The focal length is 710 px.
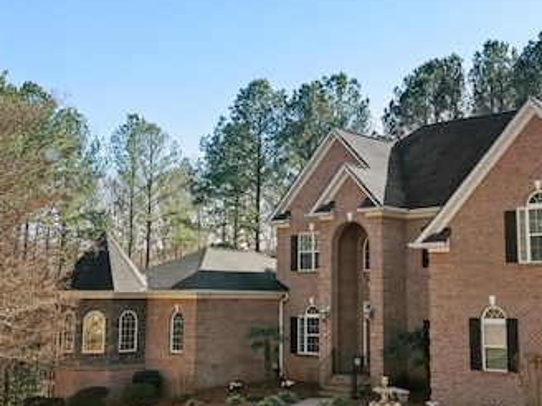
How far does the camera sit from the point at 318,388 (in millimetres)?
25877

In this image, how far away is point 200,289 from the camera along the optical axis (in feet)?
90.2

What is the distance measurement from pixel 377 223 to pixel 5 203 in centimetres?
1166

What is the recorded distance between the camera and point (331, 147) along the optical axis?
28009 millimetres

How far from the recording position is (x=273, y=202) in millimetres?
45352

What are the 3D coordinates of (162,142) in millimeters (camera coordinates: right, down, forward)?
(-6518, -3695, 43552)

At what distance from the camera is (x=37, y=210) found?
76.4 feet

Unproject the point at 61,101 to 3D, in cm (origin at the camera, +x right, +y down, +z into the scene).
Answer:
(-875, -431, 3046)

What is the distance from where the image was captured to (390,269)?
2397 centimetres

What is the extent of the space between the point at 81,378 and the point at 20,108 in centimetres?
1058

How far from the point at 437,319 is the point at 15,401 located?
22216mm

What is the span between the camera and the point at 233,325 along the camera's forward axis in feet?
92.7

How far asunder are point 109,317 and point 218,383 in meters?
4.93

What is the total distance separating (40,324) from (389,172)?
13.5 meters

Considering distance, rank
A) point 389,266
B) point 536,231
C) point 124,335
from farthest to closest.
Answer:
point 124,335 → point 389,266 → point 536,231

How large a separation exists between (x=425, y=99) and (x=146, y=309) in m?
23.0

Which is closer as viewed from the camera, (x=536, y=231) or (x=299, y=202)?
(x=536, y=231)

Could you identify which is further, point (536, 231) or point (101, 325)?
point (101, 325)

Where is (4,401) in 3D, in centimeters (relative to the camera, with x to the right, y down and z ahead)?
(-1201, 899, 3367)

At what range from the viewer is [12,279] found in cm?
2118

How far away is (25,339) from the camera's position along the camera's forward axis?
79.3ft

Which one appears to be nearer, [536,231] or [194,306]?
[536,231]

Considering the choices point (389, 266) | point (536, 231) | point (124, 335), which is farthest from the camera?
point (124, 335)
